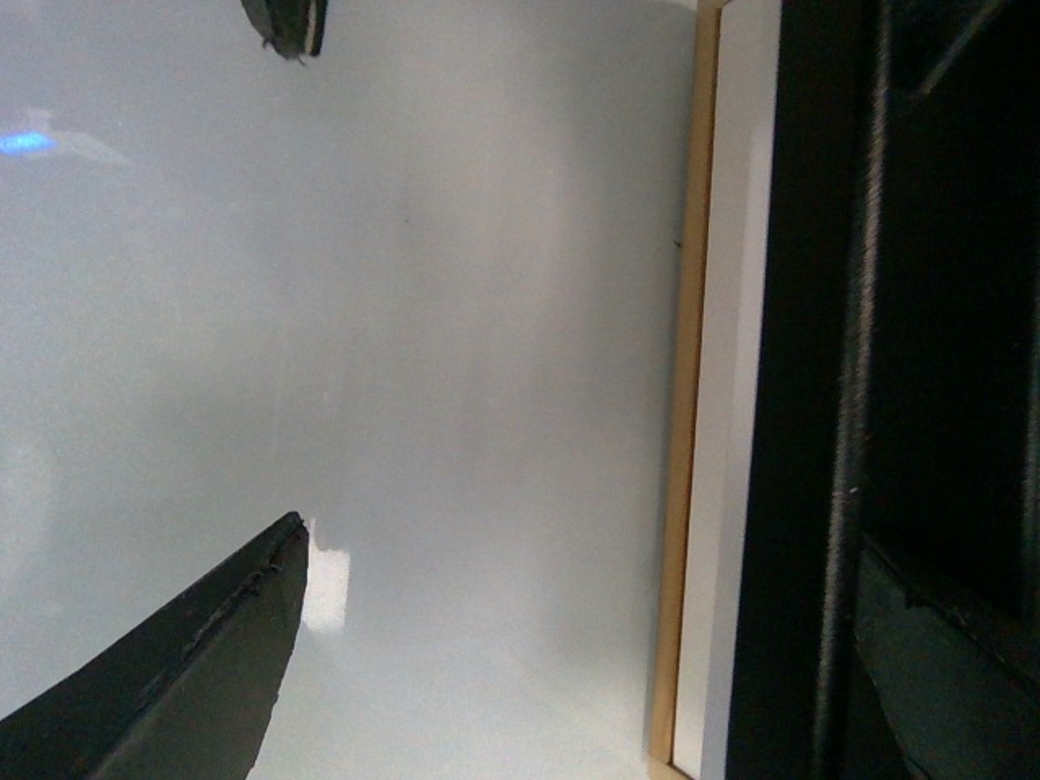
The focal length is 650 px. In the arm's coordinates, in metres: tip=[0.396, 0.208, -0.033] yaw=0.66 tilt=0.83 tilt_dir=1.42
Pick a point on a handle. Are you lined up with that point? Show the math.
Handle: at (852, 407)
Spot straight below the gripper: (286, 467)
Gap right in the image ~ 0.019 m
Gap up in the image ~ 0.022 m
Image right, in the arm's axes = (cos(yaw), sin(yaw)) = (cos(0.66), sin(0.66)) = (0.790, 0.613)
Image up, in the arm's axes = (-sin(yaw), cos(yaw)) = (-0.613, 0.790)
Move = gap right * image right + gap up * image up = 0.019 * (0.790, 0.613) + 0.022 * (-0.613, 0.790) = (0.002, 0.029) m
Goal = tip + move = (0.396, 0.208) + (0.002, 0.029) = (0.398, 0.237) m
Distance to move = sqrt(0.002**2 + 0.029**2) = 0.029 m
Lined up (within 0.02 m)? 0.029 >= 0.02, so no
